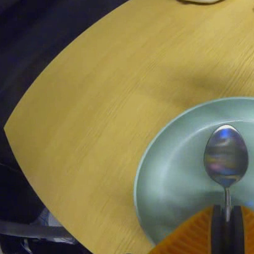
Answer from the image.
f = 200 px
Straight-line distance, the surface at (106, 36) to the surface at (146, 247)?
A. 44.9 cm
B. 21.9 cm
A. 44.9 cm
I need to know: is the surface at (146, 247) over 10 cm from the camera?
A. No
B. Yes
B. Yes
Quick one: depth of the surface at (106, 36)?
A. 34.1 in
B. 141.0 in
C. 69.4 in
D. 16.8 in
D. 16.8 in
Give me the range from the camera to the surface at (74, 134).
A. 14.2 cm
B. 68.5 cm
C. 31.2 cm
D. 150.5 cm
C. 31.2 cm
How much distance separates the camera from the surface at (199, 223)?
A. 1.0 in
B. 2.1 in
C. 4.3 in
C. 4.3 in
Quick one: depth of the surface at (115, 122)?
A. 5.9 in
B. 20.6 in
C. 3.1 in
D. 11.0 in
D. 11.0 in
